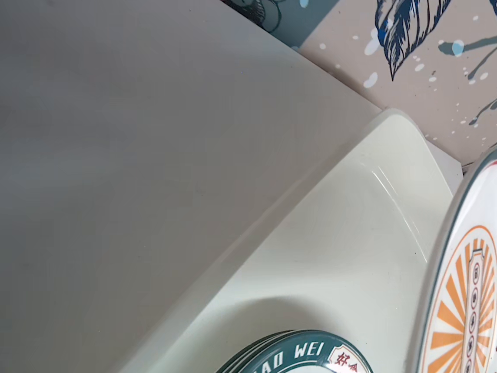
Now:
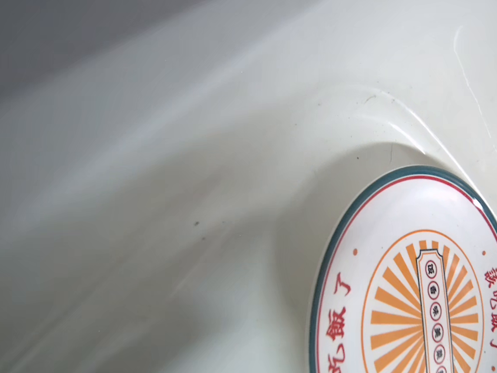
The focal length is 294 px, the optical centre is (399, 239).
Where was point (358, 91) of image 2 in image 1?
[358, 152]
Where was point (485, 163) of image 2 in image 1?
[407, 192]
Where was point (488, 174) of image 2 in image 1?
[409, 198]
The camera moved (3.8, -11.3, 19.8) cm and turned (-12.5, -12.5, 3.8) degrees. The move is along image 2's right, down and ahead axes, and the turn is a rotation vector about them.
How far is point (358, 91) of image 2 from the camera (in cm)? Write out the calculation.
In image 1: (358, 152)
Lens distortion: small, but non-square pixels can throw off triangulation
Depth: about 15.1 cm
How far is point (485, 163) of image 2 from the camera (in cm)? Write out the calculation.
In image 1: (407, 192)
Lens distortion: small, but non-square pixels can throw off triangulation
Depth: about 20.4 cm
